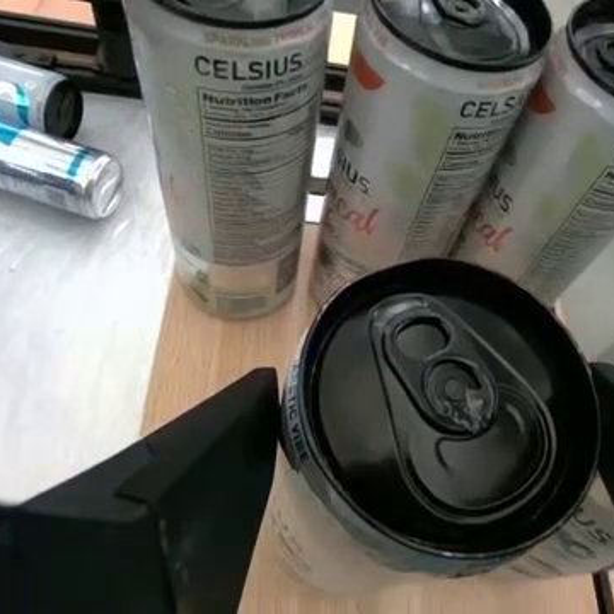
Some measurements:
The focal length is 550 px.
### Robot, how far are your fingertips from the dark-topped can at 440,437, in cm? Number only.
1.3

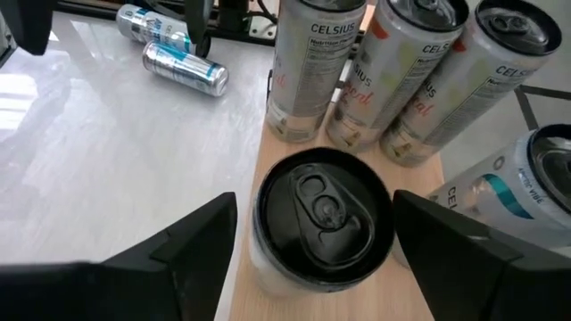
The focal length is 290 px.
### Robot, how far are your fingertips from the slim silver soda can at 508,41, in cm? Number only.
17.1

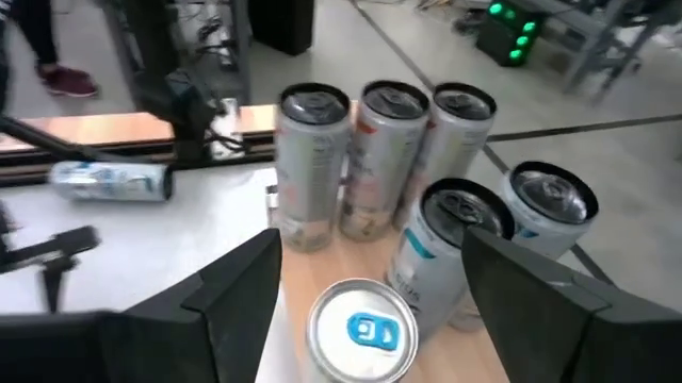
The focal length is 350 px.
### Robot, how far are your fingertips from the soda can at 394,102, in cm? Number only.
18.5

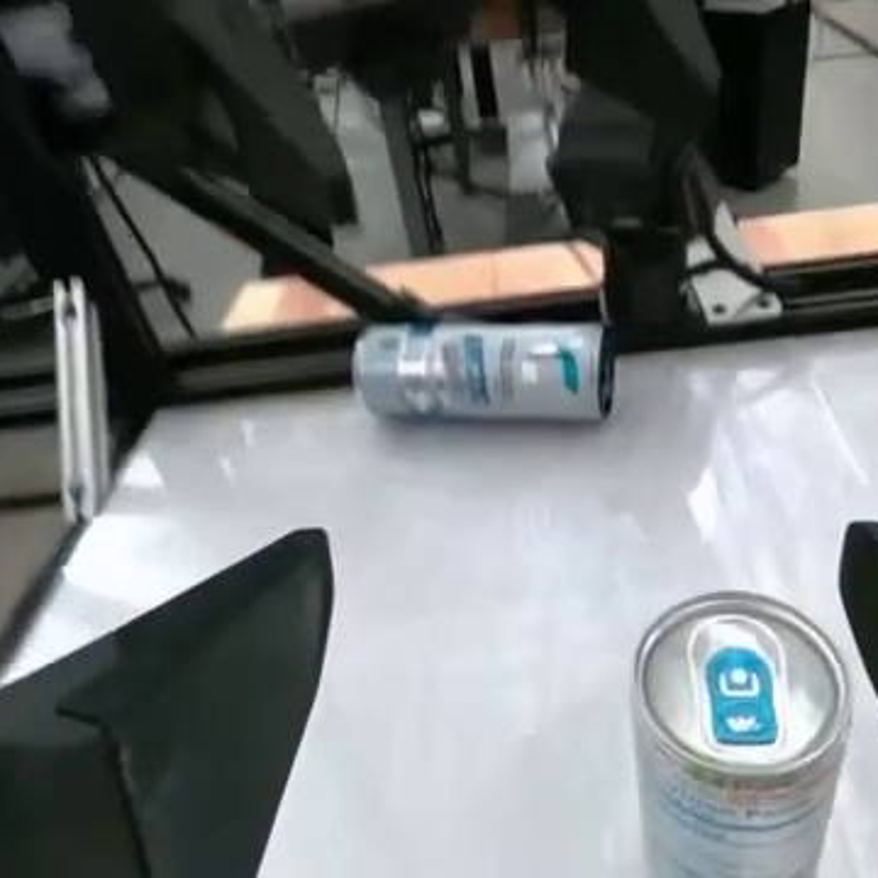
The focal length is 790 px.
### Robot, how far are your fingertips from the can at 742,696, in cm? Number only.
9.9

